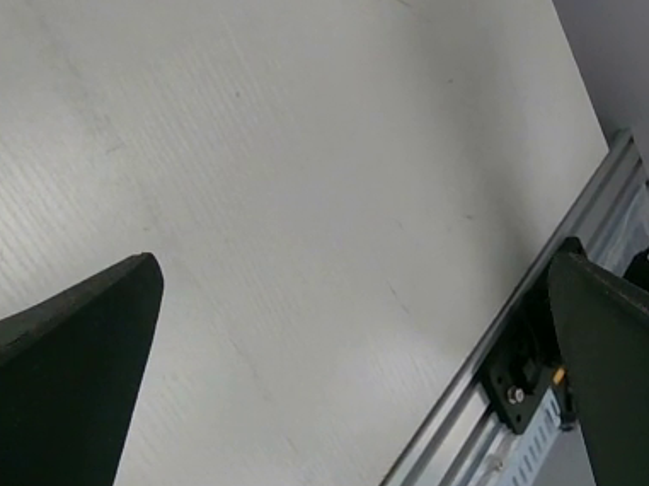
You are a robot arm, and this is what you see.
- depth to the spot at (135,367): 139 mm.
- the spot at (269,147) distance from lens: 409 mm.
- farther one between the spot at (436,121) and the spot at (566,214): The spot at (566,214).
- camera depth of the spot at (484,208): 557 mm.
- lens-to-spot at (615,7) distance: 679 mm.
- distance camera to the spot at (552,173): 640 mm.
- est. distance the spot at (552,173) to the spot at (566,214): 46 mm.
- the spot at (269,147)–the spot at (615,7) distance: 478 mm.
